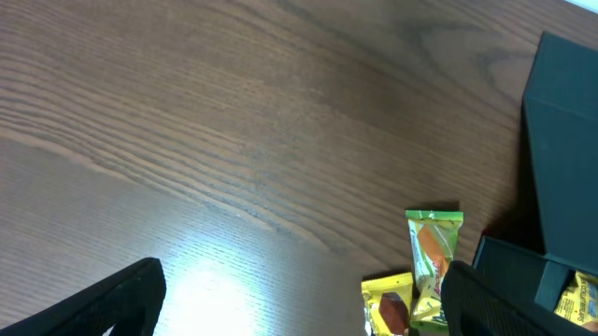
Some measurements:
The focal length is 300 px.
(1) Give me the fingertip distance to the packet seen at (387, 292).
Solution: It's 10.0 inches.
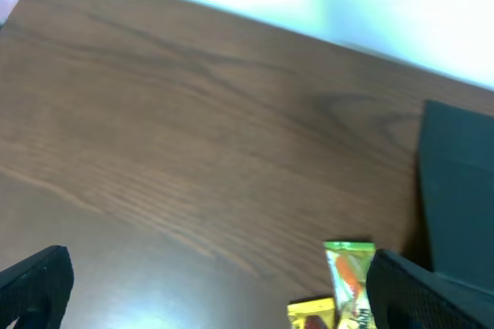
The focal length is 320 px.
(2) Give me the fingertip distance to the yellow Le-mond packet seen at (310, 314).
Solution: It's 13.6 inches.
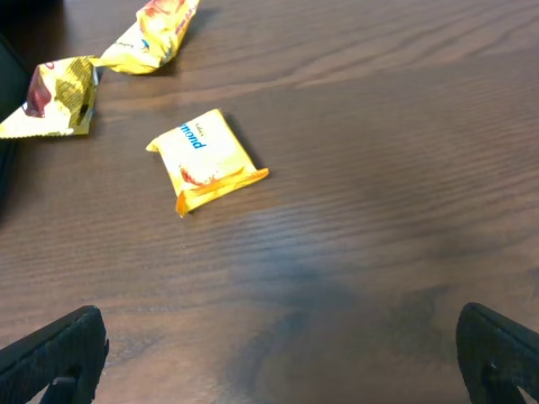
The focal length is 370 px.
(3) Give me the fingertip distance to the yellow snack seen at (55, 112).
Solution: It's 9.8 inches.
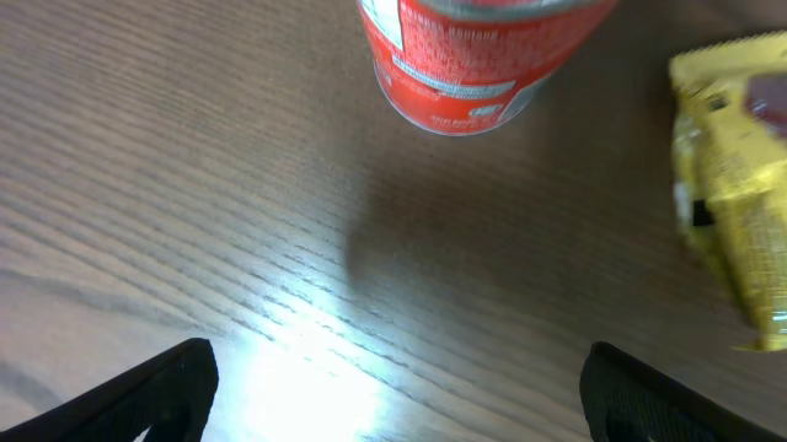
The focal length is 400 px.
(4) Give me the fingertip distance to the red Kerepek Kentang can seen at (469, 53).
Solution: It's 2.8 inches.
